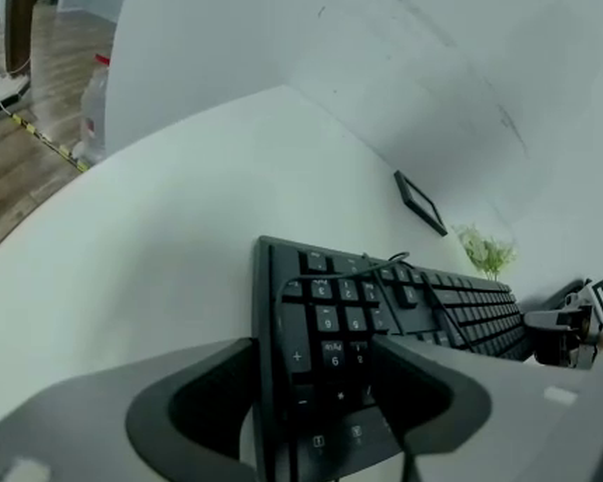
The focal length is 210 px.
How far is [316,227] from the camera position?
0.20m

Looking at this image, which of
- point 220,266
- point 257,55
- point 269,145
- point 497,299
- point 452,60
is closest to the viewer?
point 220,266

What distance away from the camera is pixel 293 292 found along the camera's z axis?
0.11 m

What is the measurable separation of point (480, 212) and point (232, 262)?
2.143 feet

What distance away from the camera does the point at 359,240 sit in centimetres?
23.2

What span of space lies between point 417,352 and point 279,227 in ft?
0.45

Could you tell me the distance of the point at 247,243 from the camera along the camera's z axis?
0.15m

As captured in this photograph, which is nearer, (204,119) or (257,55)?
(204,119)

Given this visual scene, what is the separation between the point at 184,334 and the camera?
98 millimetres

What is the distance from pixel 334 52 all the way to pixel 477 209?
0.54 meters

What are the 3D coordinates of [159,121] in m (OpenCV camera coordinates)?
(-0.416, -0.343, 0.502)

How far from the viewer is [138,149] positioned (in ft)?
0.45

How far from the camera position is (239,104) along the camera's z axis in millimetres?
254

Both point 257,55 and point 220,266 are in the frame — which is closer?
point 220,266

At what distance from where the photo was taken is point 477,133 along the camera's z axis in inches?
14.08

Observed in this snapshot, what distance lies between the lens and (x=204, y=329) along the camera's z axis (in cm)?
10.5

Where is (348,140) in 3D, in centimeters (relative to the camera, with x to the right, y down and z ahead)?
(9.4, -20.4, 39.7)

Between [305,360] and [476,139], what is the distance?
564 mm

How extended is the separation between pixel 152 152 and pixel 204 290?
0.12 meters

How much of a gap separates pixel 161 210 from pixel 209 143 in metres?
0.09

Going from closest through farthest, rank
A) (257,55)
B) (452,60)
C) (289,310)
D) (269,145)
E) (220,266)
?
(289,310), (220,266), (269,145), (452,60), (257,55)

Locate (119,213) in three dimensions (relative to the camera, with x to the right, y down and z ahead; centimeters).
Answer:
(-11.2, -1.6, 10.8)

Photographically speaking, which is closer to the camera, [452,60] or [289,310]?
[289,310]
